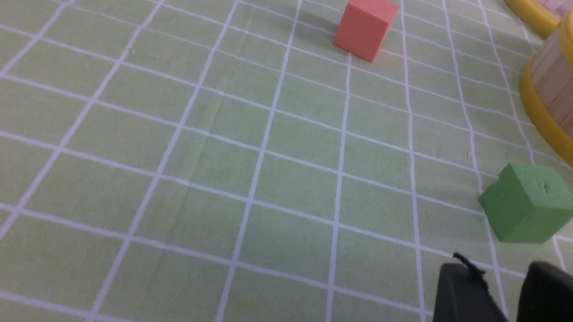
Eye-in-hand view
Taking depth into account, what's the distance between the point at (146, 79) and the point at (407, 72)?

about 8 in

Would you say the point at (407, 72) is behind the point at (549, 260), depth-wise, from the camera's view? (yes/no)

yes

Distance of the point at (293, 221) from the lens?

about 10 in

What's the front-to-back distance from the point at (146, 79) to the point at (239, 14), relative to the camera?

about 3 in

Give me the depth of the point at (485, 292).

about 4 in

how far away is the point at (294, 132) from the camera in this shot

about 12 in

Compute the norm of the vector from the point at (549, 260) to the point at (239, 14).

about 11 in

